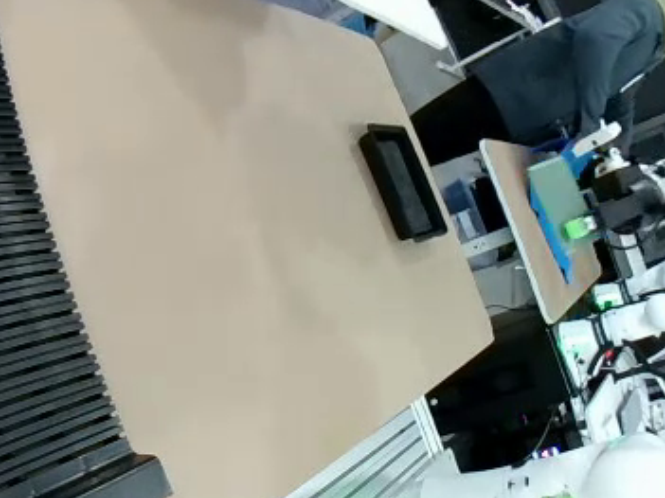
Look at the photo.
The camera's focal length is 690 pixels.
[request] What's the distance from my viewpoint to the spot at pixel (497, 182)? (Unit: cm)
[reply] about 202.6 cm
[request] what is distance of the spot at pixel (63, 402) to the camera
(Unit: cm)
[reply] about 42.7 cm
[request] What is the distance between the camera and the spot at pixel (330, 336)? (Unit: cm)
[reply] about 76.8 cm
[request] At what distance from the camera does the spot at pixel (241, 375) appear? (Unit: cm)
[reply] about 62.2 cm
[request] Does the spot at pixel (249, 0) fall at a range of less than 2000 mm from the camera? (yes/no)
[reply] yes
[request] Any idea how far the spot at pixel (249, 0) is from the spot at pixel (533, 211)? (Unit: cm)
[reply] about 153.7 cm
